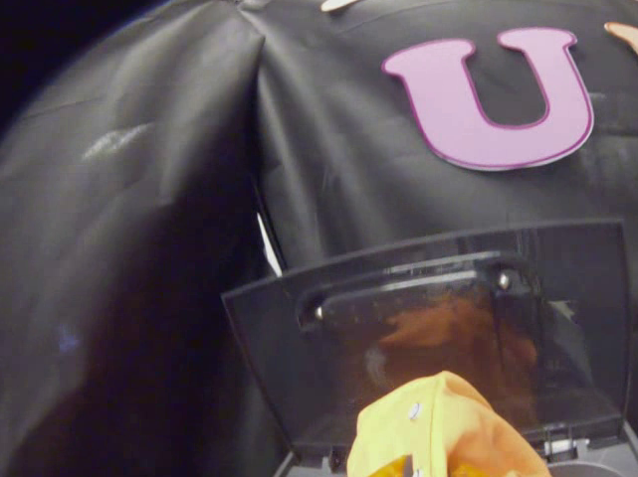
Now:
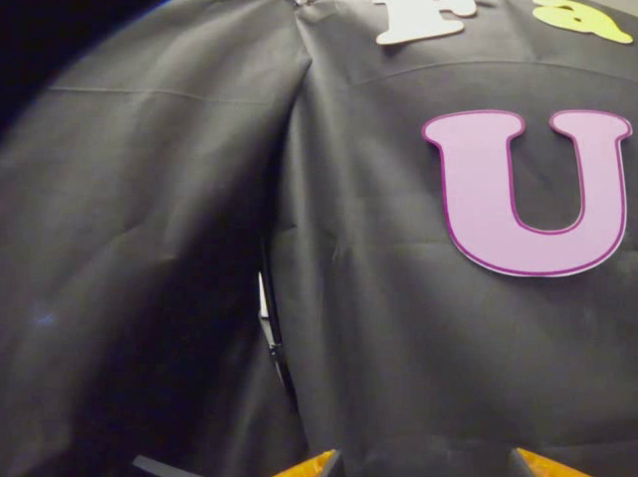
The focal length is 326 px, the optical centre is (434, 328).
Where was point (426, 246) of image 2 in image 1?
[408, 160]
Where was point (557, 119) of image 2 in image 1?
[504, 38]
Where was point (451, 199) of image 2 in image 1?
[421, 115]
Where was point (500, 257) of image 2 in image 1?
[479, 156]
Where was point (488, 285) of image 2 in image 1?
[475, 183]
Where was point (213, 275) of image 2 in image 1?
[213, 215]
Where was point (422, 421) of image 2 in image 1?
hidden
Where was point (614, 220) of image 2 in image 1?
[581, 109]
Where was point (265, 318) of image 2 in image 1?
[269, 249]
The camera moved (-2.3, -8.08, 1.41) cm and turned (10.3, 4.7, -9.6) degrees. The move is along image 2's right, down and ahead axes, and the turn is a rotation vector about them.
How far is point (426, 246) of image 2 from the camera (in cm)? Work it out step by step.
In image 1: (408, 160)
Lens distortion: too large to triangulate
Depth ≈ 46.8 cm
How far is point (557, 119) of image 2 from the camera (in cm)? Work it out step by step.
In image 1: (504, 38)
Lens distortion: too large to triangulate
Depth ≈ 35.6 cm
